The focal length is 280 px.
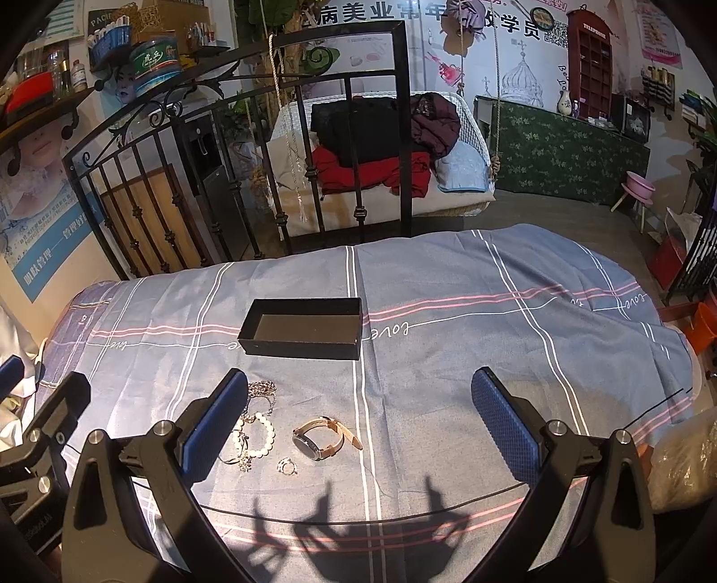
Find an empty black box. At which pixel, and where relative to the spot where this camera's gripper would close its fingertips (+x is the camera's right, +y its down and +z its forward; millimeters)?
[303,330], offset (-96, 33, 340)

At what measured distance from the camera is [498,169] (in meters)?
1.092

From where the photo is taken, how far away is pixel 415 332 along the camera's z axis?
1.409 feet

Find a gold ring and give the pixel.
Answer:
(288, 466)

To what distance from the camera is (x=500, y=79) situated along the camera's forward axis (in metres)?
1.588

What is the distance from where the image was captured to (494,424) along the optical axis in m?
0.080

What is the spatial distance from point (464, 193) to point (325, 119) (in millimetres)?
772

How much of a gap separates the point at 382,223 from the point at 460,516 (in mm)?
1273

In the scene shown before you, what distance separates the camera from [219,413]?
79mm

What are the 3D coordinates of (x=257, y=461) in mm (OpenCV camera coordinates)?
(-133, 228, 297)

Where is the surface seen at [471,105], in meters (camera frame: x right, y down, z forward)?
(0.962, -1.570, 1.807)

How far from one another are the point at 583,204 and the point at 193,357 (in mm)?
2819

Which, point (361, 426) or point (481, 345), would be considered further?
point (481, 345)

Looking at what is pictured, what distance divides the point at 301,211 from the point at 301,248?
0.248 meters

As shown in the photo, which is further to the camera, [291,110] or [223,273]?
[291,110]

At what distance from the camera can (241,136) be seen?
1.757m

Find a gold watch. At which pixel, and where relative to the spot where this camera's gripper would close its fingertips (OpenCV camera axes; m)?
[322,437], offset (-0.047, 0.156, 0.192)

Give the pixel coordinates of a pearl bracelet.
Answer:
[257, 434]

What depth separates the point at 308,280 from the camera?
1.806 ft

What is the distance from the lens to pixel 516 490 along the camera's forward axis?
0.224 m

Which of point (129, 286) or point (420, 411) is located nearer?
point (420, 411)

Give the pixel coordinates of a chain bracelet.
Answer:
[261,390]
